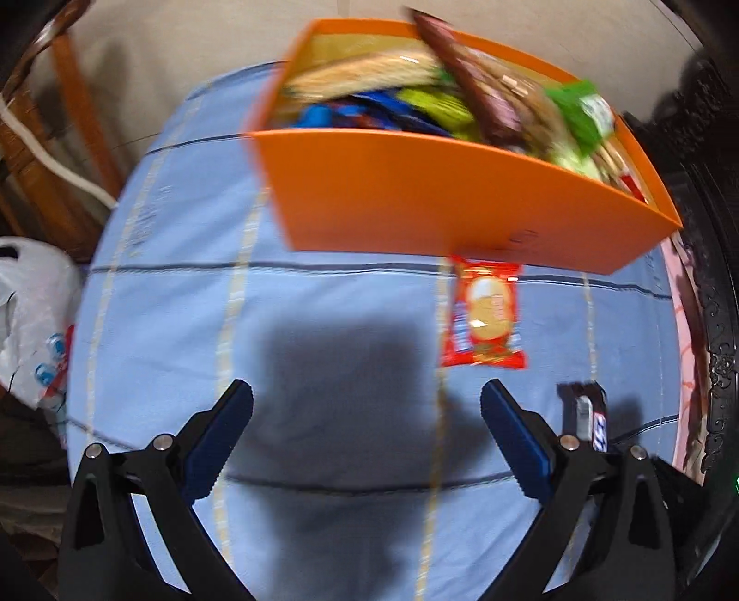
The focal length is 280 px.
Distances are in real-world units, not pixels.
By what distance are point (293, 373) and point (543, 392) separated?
16.3cm

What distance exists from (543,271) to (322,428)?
0.19 m

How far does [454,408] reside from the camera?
15.5 centimetres

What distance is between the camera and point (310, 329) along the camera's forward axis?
0.538 ft

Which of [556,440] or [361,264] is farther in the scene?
[361,264]

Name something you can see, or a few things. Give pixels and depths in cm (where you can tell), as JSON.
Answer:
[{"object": "red biscuit packet", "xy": [485, 319]}, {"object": "blue striped cloth", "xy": [185, 301], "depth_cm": 16.4}, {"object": "orange box", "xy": [416, 204]}, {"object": "white plastic bag", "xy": [33, 315]}]

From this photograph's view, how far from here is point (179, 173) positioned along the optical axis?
196 millimetres

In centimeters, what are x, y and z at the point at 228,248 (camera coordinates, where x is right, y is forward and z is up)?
(-9.5, 17.7, 3.9)

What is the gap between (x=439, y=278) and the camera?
7.04 inches

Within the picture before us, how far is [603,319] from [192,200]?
1.161 feet

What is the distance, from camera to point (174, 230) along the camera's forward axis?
7.04 inches

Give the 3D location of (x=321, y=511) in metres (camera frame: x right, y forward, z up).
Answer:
(-0.027, 0.132, -0.120)

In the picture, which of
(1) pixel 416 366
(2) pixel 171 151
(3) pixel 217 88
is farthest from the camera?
(3) pixel 217 88

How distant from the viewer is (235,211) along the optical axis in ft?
0.61

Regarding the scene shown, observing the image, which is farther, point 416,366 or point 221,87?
point 221,87

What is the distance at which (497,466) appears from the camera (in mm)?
144

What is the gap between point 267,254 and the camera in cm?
17.7

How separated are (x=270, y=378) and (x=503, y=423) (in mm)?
125
